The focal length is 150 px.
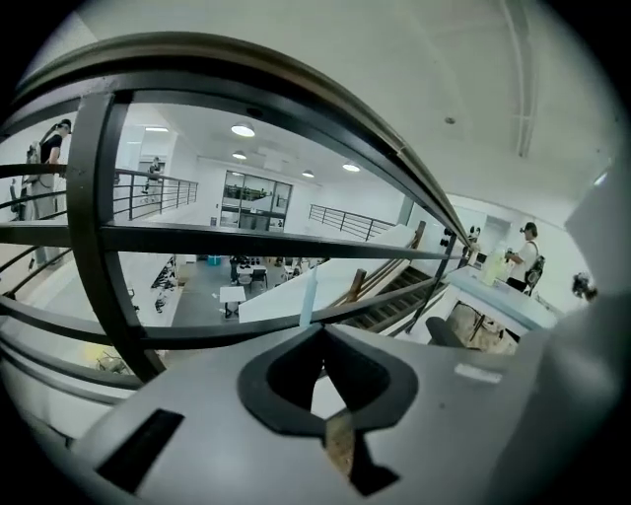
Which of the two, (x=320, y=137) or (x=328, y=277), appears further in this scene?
(x=328, y=277)

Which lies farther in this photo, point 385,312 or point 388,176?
point 385,312

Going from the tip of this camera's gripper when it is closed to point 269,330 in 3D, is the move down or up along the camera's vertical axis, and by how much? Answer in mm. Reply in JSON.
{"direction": "down", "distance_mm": 98}

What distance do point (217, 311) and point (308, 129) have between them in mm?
4817

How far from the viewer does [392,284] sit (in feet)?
11.857

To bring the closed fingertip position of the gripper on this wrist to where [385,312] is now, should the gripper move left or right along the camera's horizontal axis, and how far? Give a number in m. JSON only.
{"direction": "right", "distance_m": 1.481}

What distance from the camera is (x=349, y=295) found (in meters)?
2.862

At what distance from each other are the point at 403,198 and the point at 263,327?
211.42 inches

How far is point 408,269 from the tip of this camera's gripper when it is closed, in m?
4.463

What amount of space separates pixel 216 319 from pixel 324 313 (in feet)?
14.542

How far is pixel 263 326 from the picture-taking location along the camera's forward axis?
0.855 ft

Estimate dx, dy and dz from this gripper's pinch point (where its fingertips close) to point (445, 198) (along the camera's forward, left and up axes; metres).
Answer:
(0.315, -0.444, 0.246)

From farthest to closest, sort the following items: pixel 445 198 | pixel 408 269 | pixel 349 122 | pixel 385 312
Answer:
1. pixel 408 269
2. pixel 385 312
3. pixel 445 198
4. pixel 349 122

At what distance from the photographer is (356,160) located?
23.1cm

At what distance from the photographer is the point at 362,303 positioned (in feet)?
1.390

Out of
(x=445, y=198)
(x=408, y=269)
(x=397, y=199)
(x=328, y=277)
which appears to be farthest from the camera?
(x=397, y=199)

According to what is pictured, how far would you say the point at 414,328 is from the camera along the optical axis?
110.8 centimetres

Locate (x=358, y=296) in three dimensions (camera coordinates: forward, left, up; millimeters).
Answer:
(3023, -828, -932)

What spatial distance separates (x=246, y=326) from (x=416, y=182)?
0.487 metres

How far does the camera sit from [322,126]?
15.9 centimetres

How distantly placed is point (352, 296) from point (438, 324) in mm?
2607

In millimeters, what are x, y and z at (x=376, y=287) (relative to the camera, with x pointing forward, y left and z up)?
(3299, -1326, -822)

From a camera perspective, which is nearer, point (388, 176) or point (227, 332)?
point (227, 332)

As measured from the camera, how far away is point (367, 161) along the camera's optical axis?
22.4 cm

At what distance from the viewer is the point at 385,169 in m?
0.248

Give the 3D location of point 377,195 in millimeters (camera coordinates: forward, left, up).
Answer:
(4899, -2049, 2002)

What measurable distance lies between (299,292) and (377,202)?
4.365 meters
